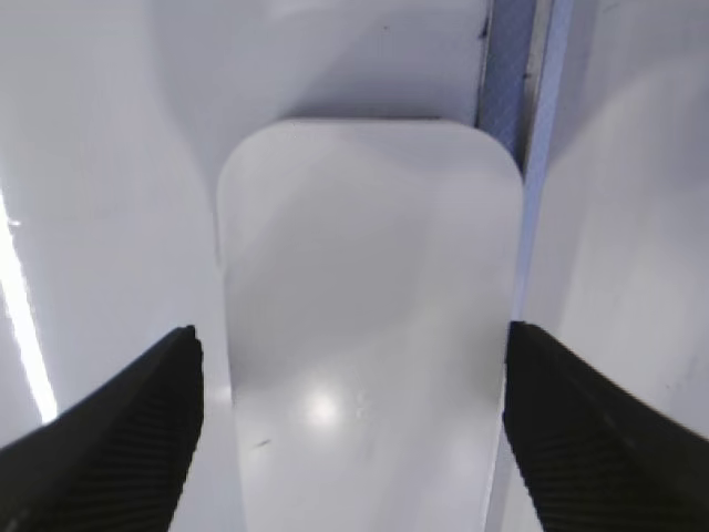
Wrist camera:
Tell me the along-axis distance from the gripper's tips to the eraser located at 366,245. 0.007 m.
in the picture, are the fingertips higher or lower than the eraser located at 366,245 Lower.
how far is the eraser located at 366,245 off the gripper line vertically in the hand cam 0.025 m up.
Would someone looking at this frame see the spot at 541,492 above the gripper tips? No.
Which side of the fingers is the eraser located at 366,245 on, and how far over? 0.003 m right.
